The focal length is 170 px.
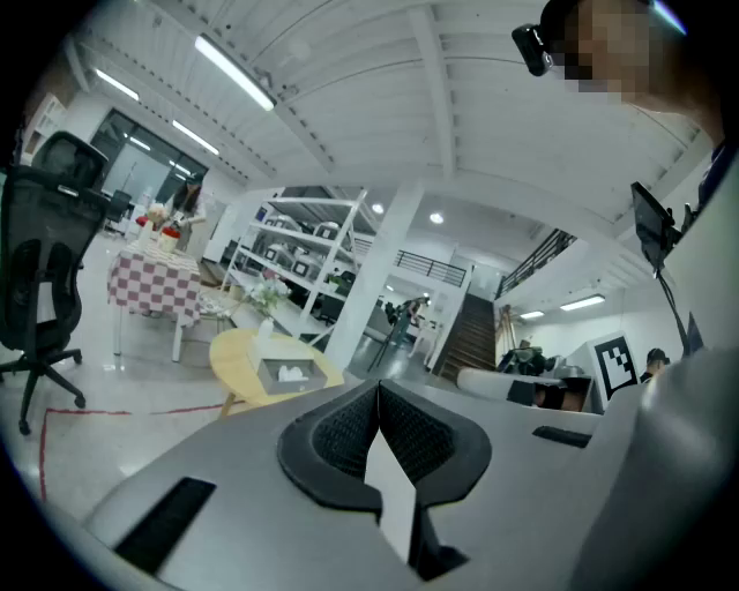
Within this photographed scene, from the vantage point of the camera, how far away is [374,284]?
6.025 ft

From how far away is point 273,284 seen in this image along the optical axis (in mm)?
727

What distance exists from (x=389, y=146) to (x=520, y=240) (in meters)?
5.969

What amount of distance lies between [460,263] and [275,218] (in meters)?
6.792

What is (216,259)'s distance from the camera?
4025 millimetres

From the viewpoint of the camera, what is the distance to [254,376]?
50.0cm

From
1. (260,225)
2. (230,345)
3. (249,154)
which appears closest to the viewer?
(230,345)

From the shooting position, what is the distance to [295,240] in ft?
7.155

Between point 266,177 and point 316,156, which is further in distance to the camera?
point 266,177

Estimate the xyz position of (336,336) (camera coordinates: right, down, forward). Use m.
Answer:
(-0.411, 0.451, 1.774)

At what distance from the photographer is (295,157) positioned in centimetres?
259.2

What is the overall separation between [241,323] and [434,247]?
691.6cm

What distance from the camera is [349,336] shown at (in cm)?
177.5

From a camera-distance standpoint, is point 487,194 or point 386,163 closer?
point 487,194

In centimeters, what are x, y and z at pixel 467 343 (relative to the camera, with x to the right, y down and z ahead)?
(226.8, 124.3, 396.9)

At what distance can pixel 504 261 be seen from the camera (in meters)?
6.181

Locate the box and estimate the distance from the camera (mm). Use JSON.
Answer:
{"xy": [290, 373], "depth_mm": 597}

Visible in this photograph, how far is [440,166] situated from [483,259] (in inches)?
234.68
